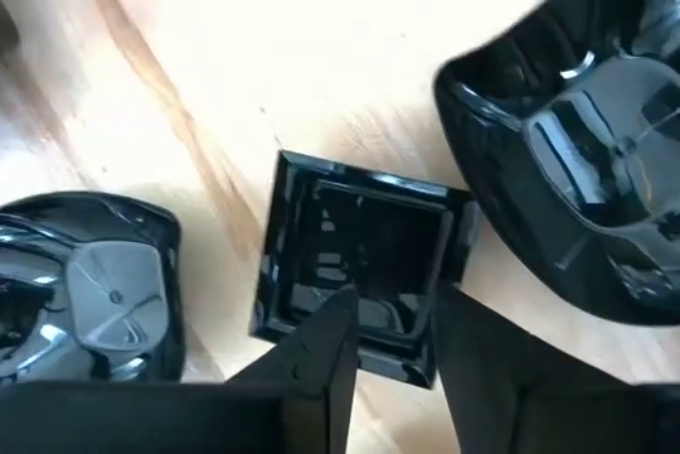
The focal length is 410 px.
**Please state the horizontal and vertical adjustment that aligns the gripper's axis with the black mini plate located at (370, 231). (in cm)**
left: 0.5 and up: 1.2

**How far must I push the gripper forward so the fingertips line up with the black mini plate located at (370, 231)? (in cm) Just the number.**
1.8

